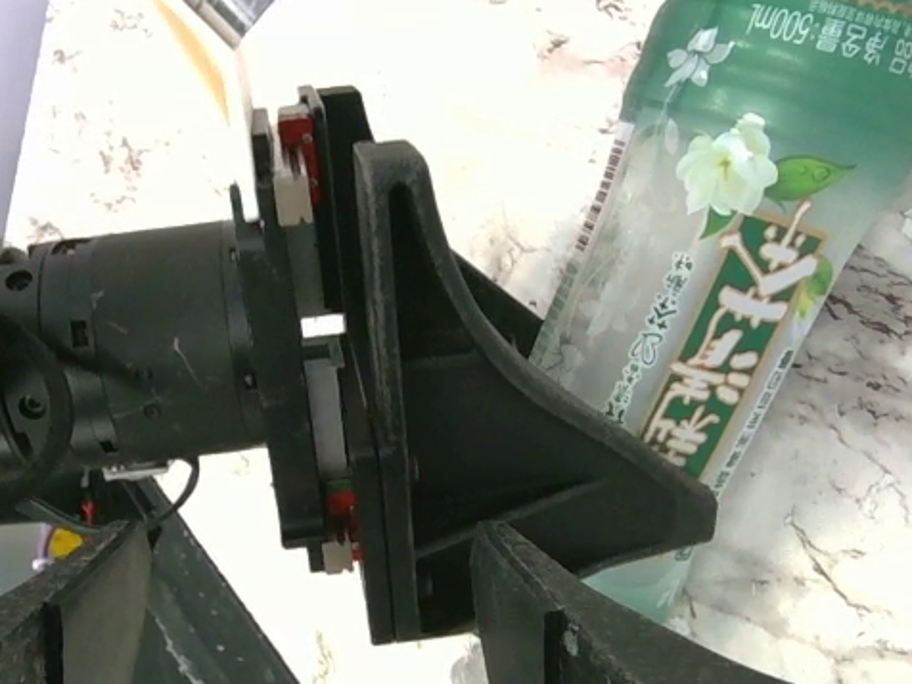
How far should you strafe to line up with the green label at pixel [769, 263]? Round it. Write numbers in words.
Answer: nine centimetres right
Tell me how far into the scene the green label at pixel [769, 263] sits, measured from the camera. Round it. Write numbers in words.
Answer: sixteen centimetres
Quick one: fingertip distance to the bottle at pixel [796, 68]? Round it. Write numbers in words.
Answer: twelve centimetres
